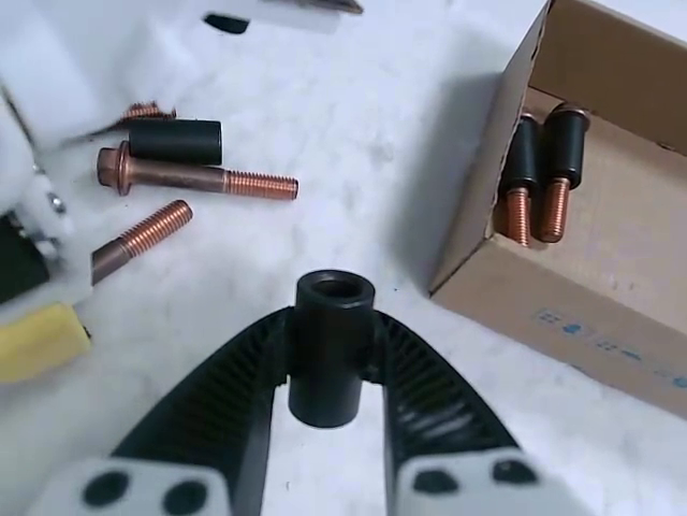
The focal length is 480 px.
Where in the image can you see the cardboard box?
[617,291]

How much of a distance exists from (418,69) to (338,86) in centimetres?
4.8

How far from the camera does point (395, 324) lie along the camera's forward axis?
0.415 feet

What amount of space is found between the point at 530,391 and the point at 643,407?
0.150 feet

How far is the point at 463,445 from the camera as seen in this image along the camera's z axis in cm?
8.4

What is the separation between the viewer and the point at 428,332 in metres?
0.185

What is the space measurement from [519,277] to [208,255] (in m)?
0.112

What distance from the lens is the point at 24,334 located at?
0.118 m

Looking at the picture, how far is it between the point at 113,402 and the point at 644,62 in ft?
0.845

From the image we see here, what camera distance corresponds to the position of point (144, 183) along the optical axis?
0.184 metres

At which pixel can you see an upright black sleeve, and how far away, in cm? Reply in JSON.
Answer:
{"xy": [331, 339], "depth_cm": 11.8}

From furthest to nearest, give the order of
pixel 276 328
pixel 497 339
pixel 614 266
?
pixel 614 266, pixel 497 339, pixel 276 328

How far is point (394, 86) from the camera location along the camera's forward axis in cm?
25.0

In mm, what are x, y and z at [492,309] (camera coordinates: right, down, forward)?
(48, 18, 174)

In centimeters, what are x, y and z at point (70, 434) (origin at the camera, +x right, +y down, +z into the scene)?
(-8.7, 5.3, 14.7)

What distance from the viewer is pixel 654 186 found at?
0.815 feet

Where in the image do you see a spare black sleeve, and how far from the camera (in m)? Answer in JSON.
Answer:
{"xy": [174, 141], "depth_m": 0.184}

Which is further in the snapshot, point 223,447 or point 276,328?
point 276,328

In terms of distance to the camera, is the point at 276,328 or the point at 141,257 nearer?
the point at 276,328

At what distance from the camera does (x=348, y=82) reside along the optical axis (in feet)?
0.804
